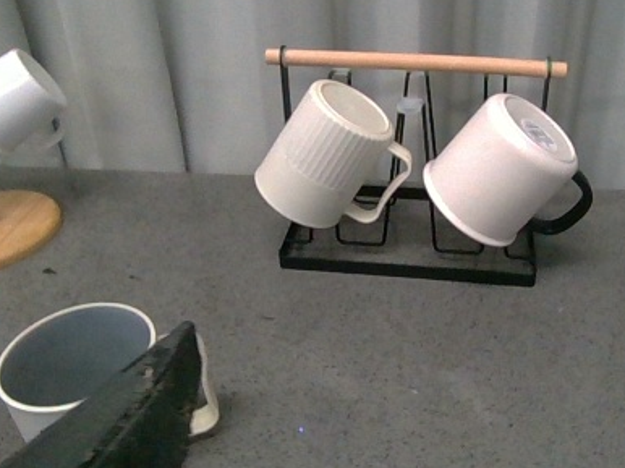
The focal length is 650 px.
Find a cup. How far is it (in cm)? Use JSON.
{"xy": [337, 133], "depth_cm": 48.2}
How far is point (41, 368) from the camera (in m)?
0.369
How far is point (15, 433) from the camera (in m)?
0.422
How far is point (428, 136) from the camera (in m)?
0.589
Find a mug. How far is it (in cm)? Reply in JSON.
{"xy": [10, 97], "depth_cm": 54.0}
